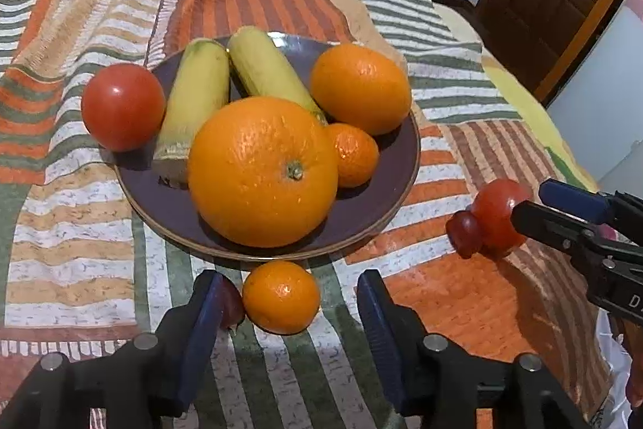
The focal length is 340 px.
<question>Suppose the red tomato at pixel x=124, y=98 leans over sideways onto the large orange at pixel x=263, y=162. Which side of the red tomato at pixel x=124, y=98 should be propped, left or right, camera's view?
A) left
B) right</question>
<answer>B</answer>
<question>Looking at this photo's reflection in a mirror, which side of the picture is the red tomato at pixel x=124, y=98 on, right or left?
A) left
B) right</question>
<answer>B</answer>
